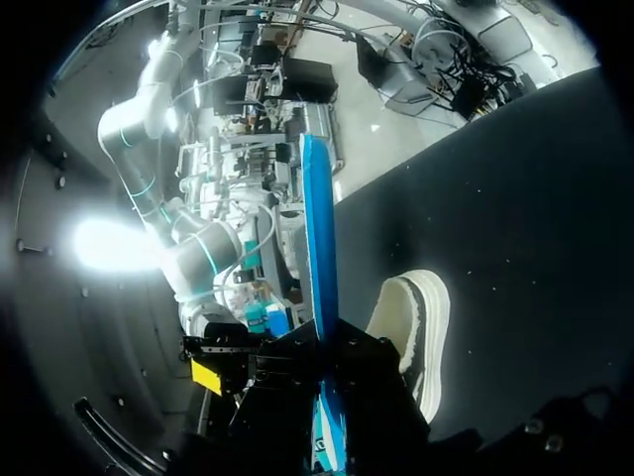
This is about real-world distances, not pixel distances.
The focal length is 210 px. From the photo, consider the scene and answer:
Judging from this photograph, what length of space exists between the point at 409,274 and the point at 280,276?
115.3cm

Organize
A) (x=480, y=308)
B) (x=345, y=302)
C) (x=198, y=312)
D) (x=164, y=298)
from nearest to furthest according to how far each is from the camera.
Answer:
(x=480, y=308) < (x=198, y=312) < (x=345, y=302) < (x=164, y=298)

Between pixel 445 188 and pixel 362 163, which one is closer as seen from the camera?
pixel 445 188

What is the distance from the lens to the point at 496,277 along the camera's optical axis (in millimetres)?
137

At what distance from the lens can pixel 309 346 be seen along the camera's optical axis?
0.080 m

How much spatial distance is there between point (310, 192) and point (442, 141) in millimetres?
180

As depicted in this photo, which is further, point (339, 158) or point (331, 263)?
point (339, 158)

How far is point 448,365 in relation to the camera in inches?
7.34

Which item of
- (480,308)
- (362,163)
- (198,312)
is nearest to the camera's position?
(480,308)

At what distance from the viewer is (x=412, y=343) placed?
0.172 m

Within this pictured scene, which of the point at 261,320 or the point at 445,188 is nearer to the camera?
the point at 445,188

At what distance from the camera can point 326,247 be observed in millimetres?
82

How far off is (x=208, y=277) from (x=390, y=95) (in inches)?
36.76

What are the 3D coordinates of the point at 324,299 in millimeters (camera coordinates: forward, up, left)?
(85, -23, 0)

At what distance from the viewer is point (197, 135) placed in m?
3.329

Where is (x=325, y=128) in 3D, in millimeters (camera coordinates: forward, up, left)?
(1683, 1040, -14)

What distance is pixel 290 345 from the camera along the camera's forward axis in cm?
8.0

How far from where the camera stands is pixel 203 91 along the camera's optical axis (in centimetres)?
295.3

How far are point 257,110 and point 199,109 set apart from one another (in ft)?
9.719

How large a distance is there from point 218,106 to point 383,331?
7.119 feet

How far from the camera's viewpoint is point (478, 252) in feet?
0.509

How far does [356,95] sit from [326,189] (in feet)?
5.602

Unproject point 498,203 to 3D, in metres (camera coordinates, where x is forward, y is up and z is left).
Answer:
(0.130, 0.034, -0.149)
